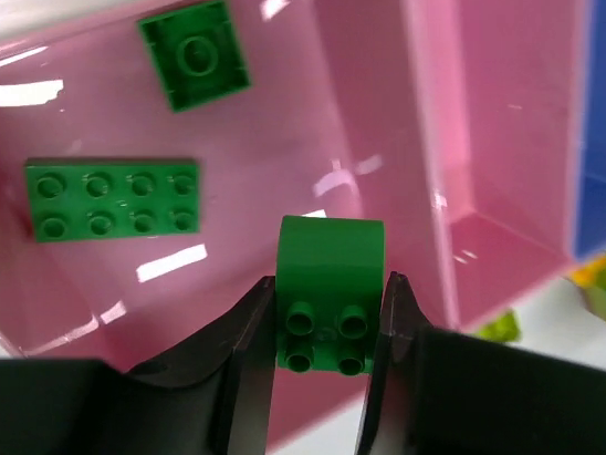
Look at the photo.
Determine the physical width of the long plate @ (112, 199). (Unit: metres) 0.032
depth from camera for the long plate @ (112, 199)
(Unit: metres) 0.172
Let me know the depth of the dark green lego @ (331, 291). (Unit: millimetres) 129
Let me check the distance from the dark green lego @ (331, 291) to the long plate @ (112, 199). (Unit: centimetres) 10.1
